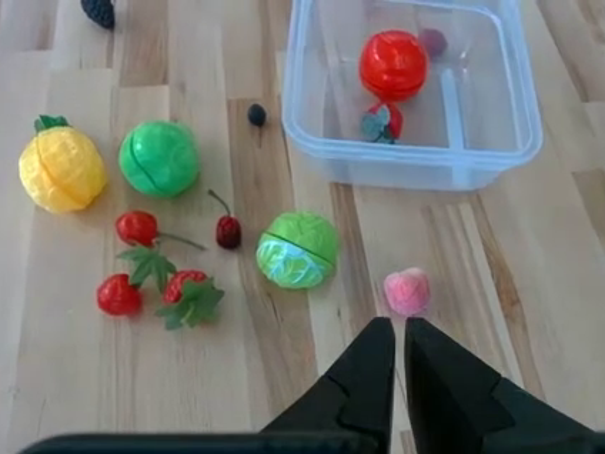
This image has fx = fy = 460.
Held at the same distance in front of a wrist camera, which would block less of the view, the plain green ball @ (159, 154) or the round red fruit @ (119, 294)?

the round red fruit

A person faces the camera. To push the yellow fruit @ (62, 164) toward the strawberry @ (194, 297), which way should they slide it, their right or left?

left

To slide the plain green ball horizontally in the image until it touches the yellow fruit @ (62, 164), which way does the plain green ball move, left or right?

left

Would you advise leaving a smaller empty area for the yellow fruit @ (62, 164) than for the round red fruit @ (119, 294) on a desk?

no

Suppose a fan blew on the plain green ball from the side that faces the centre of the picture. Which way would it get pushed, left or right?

left

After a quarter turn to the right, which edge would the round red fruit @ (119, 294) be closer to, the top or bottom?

top

